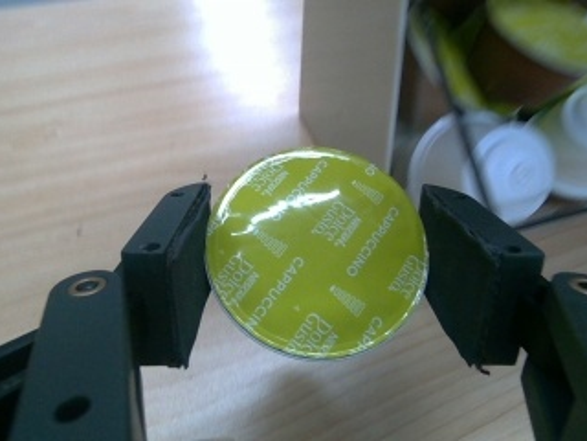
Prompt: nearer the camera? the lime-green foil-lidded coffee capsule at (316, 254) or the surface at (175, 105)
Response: The lime-green foil-lidded coffee capsule at (316, 254)

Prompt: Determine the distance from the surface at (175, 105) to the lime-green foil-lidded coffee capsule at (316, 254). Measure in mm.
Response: 236 millimetres

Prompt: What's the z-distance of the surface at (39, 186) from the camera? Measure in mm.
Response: 232 millimetres

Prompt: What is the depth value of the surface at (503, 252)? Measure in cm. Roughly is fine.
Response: 7 centimetres

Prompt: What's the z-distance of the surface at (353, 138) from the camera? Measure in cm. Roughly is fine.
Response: 20 centimetres

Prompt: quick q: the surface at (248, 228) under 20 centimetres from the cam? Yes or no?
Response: Yes

